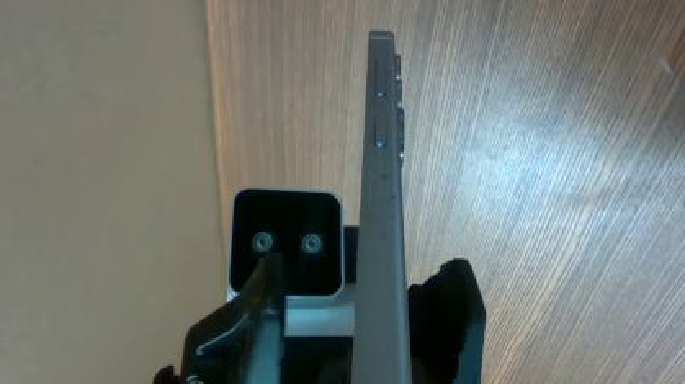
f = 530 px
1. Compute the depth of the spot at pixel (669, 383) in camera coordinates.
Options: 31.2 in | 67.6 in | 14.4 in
14.4 in
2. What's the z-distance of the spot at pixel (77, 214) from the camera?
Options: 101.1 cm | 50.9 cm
50.9 cm
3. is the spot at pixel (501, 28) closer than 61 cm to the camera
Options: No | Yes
Yes
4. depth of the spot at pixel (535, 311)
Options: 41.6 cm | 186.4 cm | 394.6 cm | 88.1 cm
41.6 cm
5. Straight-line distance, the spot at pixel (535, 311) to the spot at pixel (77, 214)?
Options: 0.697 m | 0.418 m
0.418 m
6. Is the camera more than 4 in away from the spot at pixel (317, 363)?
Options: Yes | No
Yes
